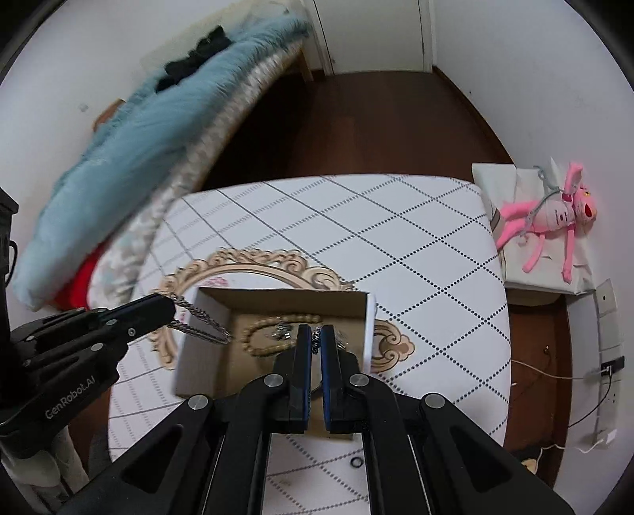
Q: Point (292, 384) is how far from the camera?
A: 7.7 cm
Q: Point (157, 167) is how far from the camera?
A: 43.2 cm
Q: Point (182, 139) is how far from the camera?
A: 46.5 cm
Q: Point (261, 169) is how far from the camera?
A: 110.8 cm
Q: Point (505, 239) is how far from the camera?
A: 47.3 cm
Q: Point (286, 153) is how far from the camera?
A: 112.5 cm
